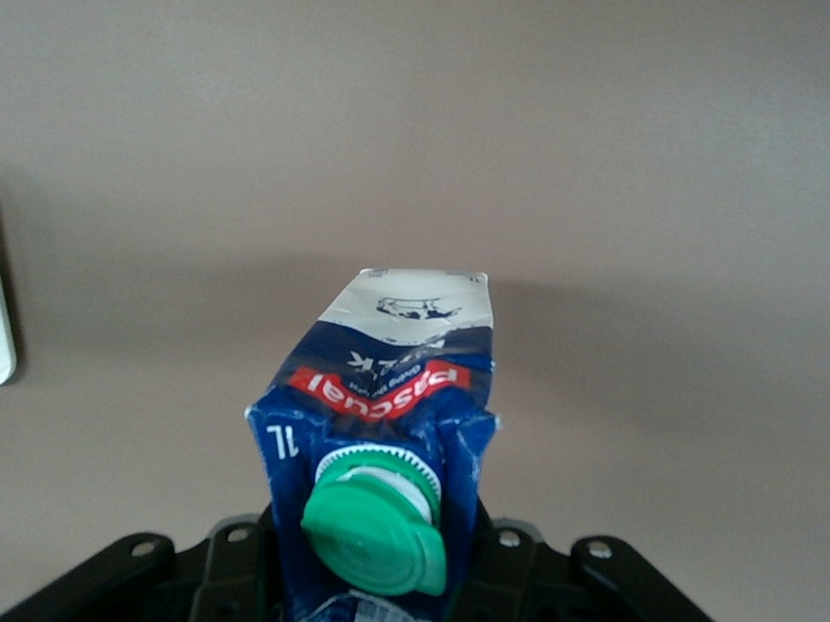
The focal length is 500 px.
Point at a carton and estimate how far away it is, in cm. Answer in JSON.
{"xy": [389, 389], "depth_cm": 13.9}
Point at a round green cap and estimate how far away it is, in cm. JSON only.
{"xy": [376, 530], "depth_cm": 10.9}
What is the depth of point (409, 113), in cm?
41.6
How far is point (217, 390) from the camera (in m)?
0.500
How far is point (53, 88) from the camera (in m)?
0.423
